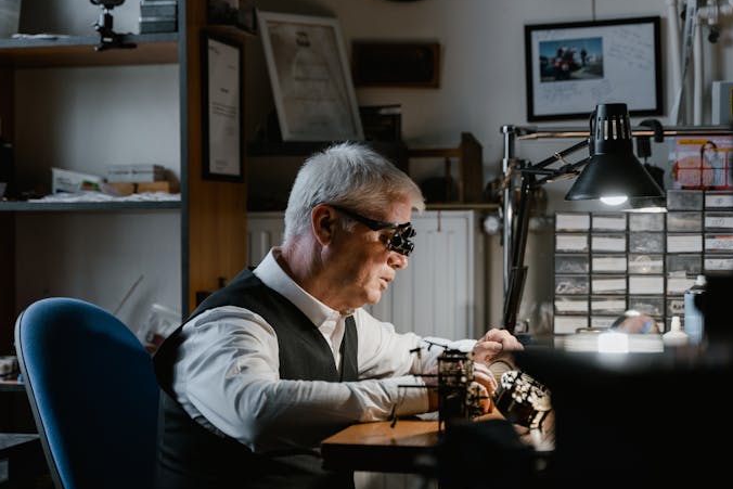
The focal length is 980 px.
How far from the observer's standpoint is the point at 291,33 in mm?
3845

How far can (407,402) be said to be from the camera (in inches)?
78.5

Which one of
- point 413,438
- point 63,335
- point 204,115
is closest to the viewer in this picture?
point 413,438

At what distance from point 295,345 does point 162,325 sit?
5.09 feet

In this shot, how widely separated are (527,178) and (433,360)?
2.19 ft

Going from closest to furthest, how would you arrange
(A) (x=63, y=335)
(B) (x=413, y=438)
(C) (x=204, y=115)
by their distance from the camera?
(B) (x=413, y=438) → (A) (x=63, y=335) → (C) (x=204, y=115)

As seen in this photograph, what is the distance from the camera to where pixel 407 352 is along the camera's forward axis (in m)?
2.72

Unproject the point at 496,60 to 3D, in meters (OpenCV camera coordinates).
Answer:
(0.51, -0.73, 3.89)

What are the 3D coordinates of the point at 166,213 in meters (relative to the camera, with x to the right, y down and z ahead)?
(-0.77, -0.12, 3.79)

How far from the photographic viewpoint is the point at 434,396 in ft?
6.65

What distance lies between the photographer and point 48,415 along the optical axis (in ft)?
6.79

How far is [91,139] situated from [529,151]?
171 cm

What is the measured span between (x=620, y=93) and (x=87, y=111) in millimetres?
2061

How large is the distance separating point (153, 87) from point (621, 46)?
180cm

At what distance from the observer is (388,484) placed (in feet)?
11.6

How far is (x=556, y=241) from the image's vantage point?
354 centimetres

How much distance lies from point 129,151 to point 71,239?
426mm

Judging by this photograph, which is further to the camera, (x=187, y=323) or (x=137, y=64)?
(x=137, y=64)

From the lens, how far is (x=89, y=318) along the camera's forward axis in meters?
2.29

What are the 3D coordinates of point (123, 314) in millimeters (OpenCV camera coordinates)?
(-944, 273, 3811)

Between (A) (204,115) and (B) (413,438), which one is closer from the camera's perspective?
(B) (413,438)

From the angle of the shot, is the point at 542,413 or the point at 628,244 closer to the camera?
the point at 542,413

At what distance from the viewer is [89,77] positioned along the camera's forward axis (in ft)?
12.5
